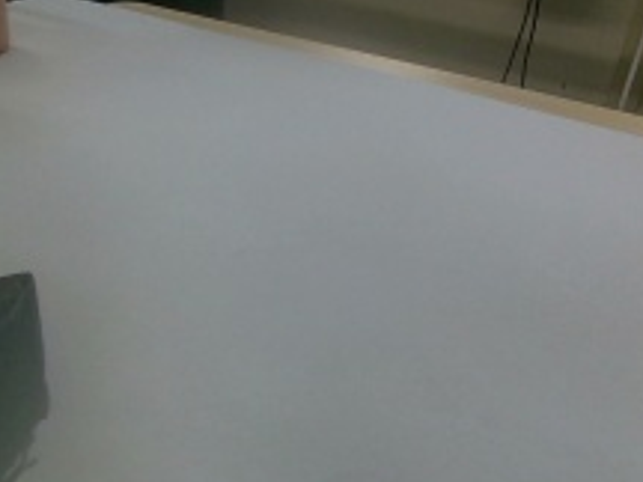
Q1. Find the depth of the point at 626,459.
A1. 0.19 m.

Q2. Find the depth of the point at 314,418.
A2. 0.20 m.

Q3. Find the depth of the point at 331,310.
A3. 0.24 m.

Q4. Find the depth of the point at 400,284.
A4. 0.26 m.

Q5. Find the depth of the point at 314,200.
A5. 0.31 m.

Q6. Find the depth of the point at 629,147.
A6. 0.40 m.

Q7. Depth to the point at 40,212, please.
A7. 0.29 m.

